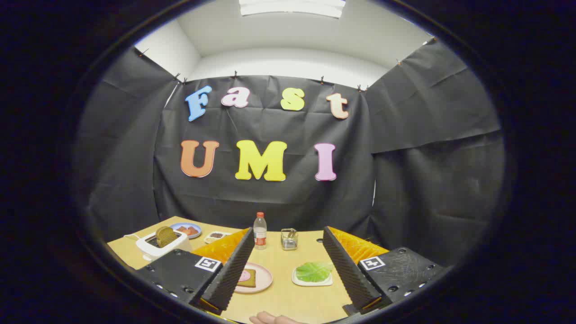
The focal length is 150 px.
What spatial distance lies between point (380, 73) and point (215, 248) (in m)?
2.108

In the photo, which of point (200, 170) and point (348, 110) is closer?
point (200, 170)

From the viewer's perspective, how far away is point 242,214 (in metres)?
0.931

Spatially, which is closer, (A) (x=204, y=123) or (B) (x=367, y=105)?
(A) (x=204, y=123)

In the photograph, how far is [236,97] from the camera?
0.998 m

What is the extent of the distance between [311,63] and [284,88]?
537mm

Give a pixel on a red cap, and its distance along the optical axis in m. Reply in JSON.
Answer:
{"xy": [260, 215], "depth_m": 0.600}

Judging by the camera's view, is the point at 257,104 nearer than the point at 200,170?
No

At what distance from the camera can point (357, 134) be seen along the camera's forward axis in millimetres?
1075

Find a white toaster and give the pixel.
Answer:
(155, 247)

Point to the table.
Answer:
(288,301)

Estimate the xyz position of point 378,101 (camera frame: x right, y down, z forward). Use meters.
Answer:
(0.724, -0.611, 0.938)

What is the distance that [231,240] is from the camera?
107 mm

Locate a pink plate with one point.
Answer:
(263,282)

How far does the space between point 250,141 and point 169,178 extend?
75.7 centimetres

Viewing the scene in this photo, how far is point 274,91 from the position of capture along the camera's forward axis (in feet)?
3.466

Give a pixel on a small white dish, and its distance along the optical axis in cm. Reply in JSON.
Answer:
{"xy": [216, 236], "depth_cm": 62.4}

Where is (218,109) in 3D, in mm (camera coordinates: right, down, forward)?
(-595, -518, 977)

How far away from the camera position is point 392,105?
797mm

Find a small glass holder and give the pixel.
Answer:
(289, 239)

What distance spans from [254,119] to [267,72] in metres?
0.609

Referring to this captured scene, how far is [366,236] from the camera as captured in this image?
939 millimetres

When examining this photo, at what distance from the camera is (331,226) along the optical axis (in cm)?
101.3
